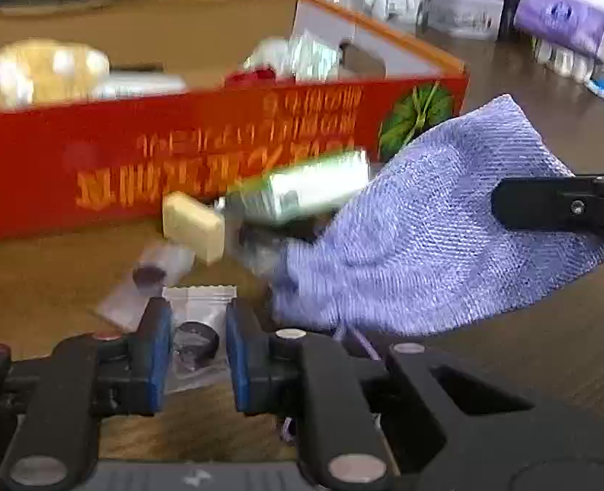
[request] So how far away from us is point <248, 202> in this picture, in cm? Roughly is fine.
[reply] Point <248, 202> is at a depth of 24 centimeters.
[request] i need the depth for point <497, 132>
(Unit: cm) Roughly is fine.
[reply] Point <497, 132> appears at a camera distance of 21 centimeters.
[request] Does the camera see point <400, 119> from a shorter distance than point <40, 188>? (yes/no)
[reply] no
